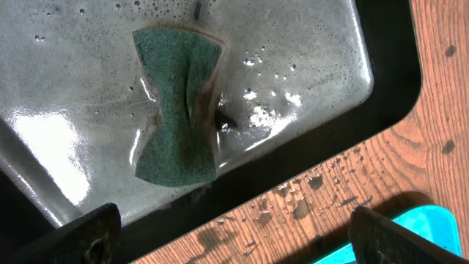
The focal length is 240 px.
Which way, and how far, should the hand shift sideways to be centered on the rough green sponge near <178, 53>?
left by 29 millimeters

Going by the picture from the wrist, should the gripper shift up or shift down to point at the rough green sponge near <178, 53>?
up

How far does the hand need to go straight ahead to be even with the rough green sponge near <178, 53>?
roughly 60 millimeters

